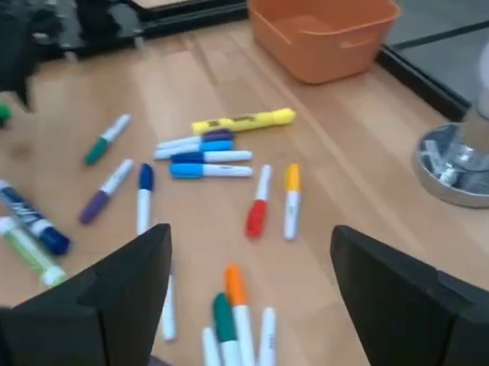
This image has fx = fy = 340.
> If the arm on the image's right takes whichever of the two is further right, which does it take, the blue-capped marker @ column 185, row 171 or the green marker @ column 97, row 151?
the blue-capped marker
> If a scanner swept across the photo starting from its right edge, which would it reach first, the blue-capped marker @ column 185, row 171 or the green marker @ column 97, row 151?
the blue-capped marker
